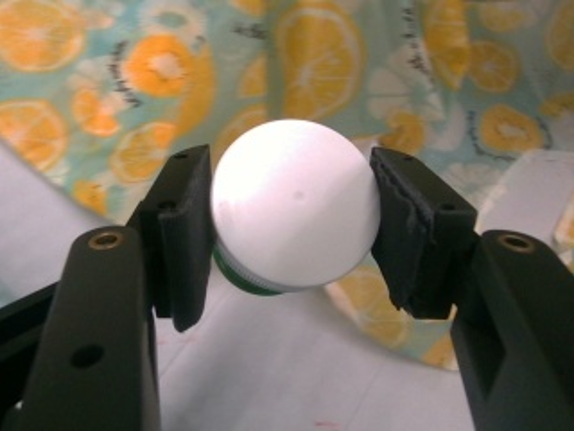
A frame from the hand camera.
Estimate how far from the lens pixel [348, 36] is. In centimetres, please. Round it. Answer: 16 cm.
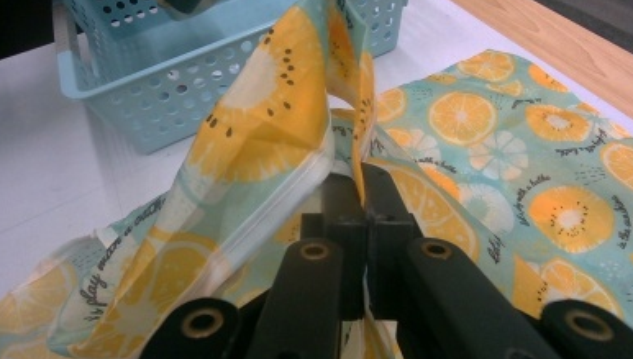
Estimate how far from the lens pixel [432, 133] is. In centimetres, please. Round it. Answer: 29 cm.
